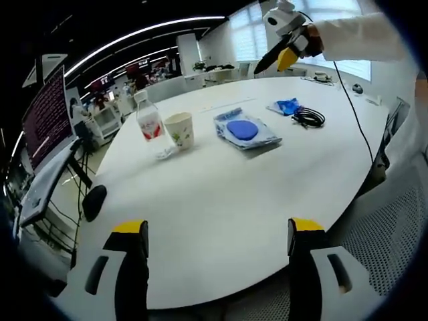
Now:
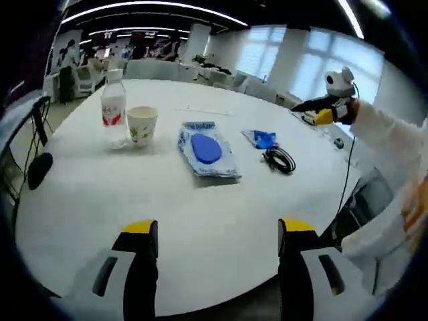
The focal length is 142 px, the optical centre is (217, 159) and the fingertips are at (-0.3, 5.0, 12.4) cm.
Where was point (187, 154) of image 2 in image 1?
[229, 138]
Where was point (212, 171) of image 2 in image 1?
[256, 142]
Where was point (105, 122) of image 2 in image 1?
[147, 137]
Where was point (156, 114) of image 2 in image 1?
[190, 115]
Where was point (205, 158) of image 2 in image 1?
[245, 135]
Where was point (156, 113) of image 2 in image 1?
[189, 115]
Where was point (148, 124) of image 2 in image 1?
[187, 125]
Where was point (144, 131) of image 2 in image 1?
[185, 132]
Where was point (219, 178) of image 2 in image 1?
[264, 146]
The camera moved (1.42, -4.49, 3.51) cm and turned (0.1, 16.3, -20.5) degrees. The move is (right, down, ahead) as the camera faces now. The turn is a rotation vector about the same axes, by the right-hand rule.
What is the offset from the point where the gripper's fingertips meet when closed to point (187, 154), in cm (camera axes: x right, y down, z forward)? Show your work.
Same point in image 1: (229, 138)
Lens distortion: small
Without the rotation = (229, 138) rotated by (-0.1, -16.3, 20.5) degrees = (196, 136)
Shift in y = 136 − 154 = -18 px
Pixels from centre = 136 − 159 = -23 px
Depth = (focal length × move down − pixels from centre × move ahead) / shift = (142 × (-4.49) − (-23) × 3.51) / (-18) = (-637.58 − (-80.73)) / (-18) = -556.85 / (-18) = 30.9 cm
Right of the camera ≈ -6.7 cm
Down from the camera ≈ -1.1 cm
From the fingertips = (right, down, depth) − fingertips = (-6.7, -1.1, 30.9) − (-0.3, 5.0, 12.4) = (-6.4, -6.1, 18.5) cm
Between the fingers? no
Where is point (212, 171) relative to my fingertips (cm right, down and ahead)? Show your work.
Same point in image 1: (256, 142)
Lens distortion: small
Without the rotation = (256, 142) rotated by (-0.1, -16.3, 20.5) degrees = (219, 150)
Shift in y = 150 − 171 = -21 px
Pixels from centre = 150 − 159 = -9 px
Depth = (focal length × move down − pixels from centre × move ahead) / shift = (142 × (-4.49) − (-9) × 3.51) / (-21) = (-637.58 − (-31.59)) / (-21) = -605.99 / (-21) = 28.9 cm
Right of the camera = (x − centre x) × depth / focal length = (212 − 217) × 28.9 / 142 = -1.0 cm
Down from the camera = (y − centre y) × depth / focal length = (171 − 159) × 28.9 / 142 = 2.4 cm
From the fingertips = (right, down, depth) − fingertips = (-1.0, 2.4, 28.9) − (-0.3, 5.0, 12.4) = (-0.7, -2.6, 16.5) cm
Between the fingers? no
